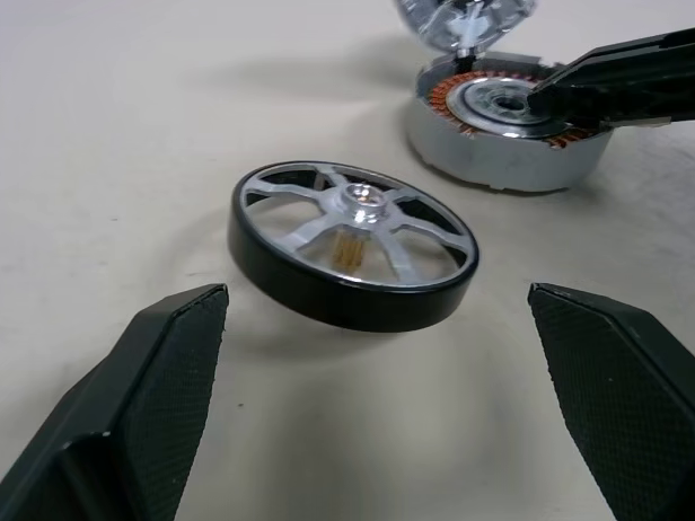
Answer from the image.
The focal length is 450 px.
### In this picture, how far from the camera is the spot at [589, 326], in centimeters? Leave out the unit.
8.0

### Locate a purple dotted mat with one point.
no purple dotted mat in view

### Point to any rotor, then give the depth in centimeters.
[352, 246], 14.7cm

